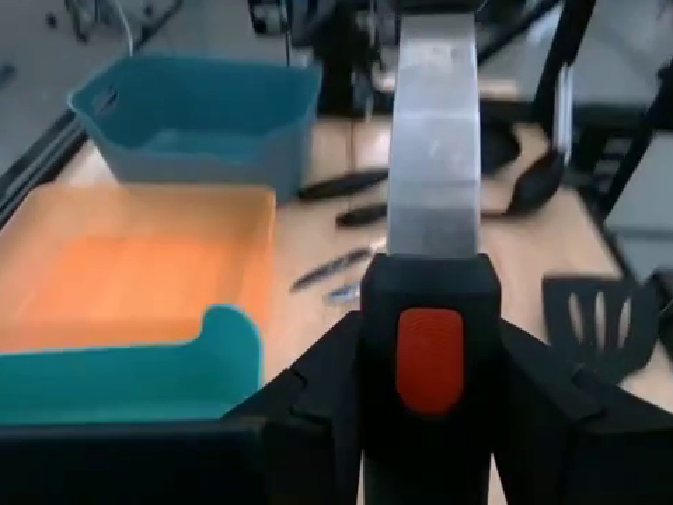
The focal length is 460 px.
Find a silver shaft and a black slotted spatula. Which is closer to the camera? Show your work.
Silver shaft: at (435, 145), depth ≈ 8.9 cm
Black slotted spatula: at (599, 310), depth ≈ 49.2 cm
Compare the depths: 8.9 < 49.2
Closer: silver shaft
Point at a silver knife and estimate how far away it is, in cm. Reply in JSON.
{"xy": [323, 274], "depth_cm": 51.7}
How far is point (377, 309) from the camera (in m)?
0.083
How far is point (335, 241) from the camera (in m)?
0.557
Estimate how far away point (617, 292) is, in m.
0.498
